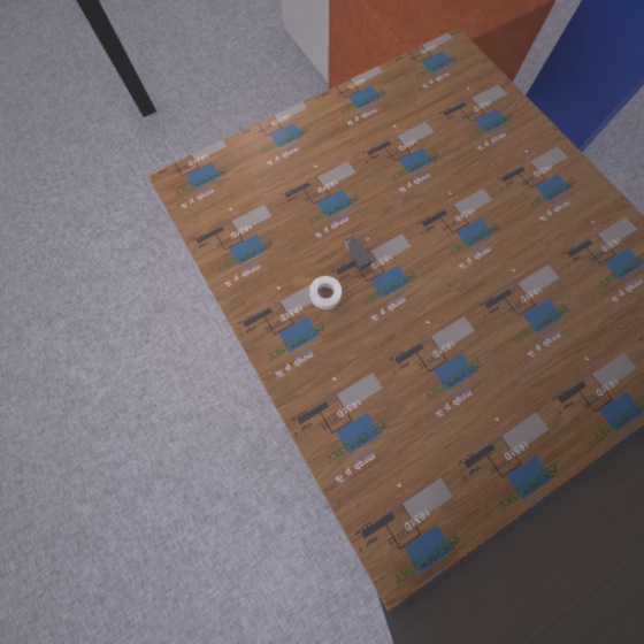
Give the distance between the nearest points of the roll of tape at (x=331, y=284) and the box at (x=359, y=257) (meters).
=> 0.055
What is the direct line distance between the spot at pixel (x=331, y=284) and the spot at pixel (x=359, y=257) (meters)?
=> 0.080
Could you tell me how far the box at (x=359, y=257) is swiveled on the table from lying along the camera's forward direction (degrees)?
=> 27
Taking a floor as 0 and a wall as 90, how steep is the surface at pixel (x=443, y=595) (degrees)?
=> 90
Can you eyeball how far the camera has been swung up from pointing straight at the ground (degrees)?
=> 17
